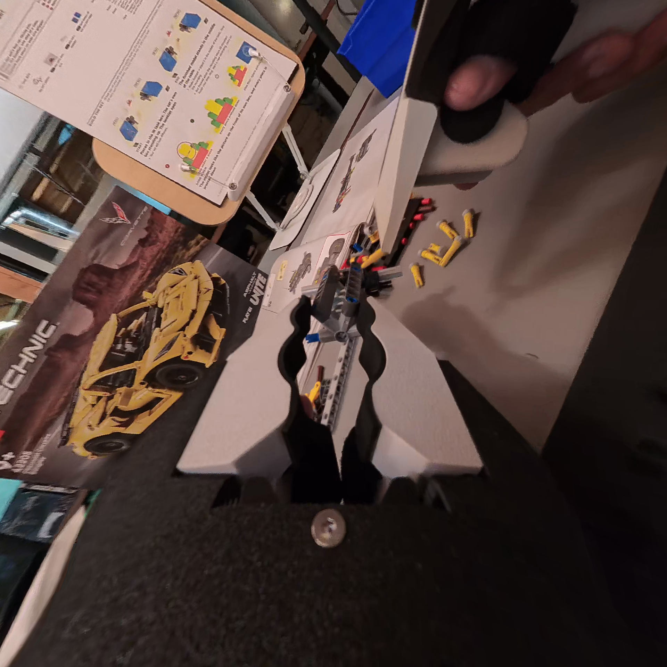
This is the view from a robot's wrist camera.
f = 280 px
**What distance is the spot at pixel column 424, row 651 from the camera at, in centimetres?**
3.8 cm

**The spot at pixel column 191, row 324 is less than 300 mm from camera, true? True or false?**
False

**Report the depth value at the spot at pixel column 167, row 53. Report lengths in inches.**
18.0 in

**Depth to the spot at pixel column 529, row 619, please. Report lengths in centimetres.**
4.0 cm

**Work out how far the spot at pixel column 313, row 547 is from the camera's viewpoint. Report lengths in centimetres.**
4.7 cm

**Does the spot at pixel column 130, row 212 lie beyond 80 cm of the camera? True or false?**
False

